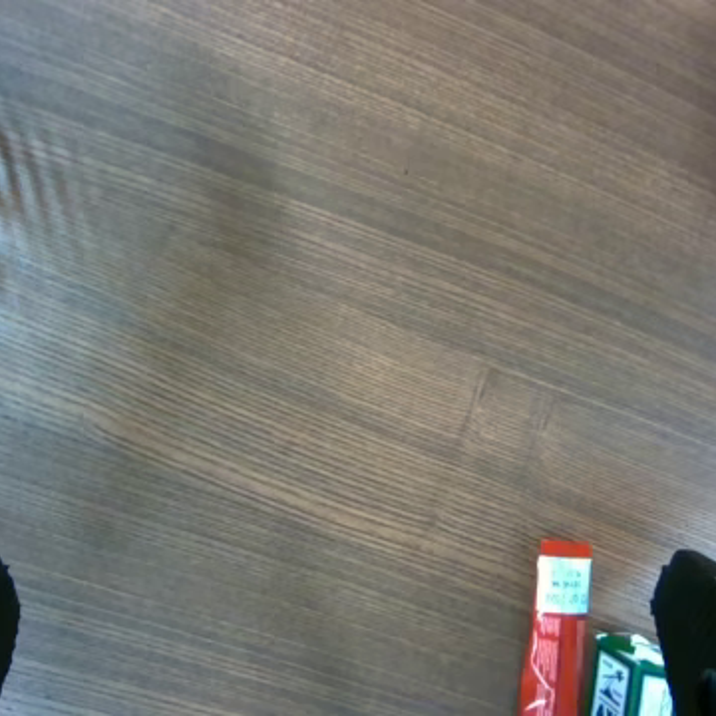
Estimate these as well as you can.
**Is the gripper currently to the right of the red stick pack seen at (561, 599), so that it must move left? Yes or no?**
No.

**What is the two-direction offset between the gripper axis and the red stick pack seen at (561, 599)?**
105mm to the right / 163mm down.

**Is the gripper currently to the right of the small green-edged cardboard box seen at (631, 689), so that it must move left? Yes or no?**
No.

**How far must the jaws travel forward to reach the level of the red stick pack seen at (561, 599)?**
~152mm.

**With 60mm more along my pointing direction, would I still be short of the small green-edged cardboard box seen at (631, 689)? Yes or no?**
Yes.

